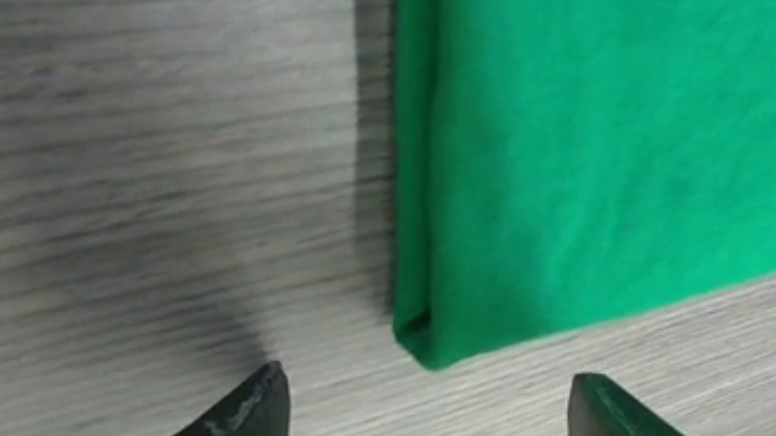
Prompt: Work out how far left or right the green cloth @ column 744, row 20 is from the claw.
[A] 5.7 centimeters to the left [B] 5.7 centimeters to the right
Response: [B] 5.7 centimeters to the right

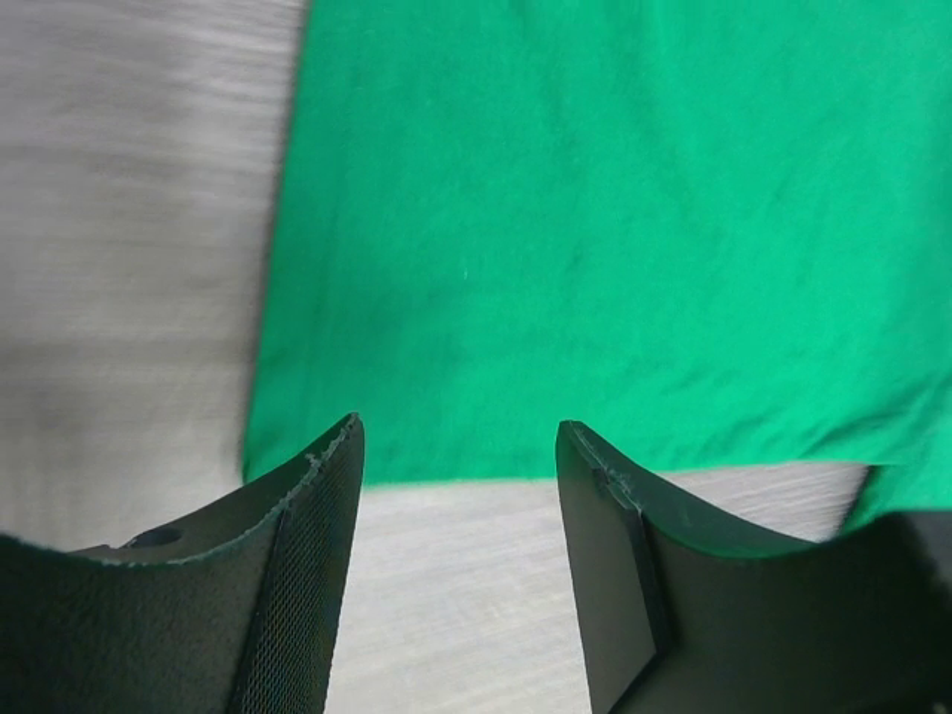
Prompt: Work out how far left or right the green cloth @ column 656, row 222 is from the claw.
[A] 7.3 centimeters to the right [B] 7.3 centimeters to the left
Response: [A] 7.3 centimeters to the right

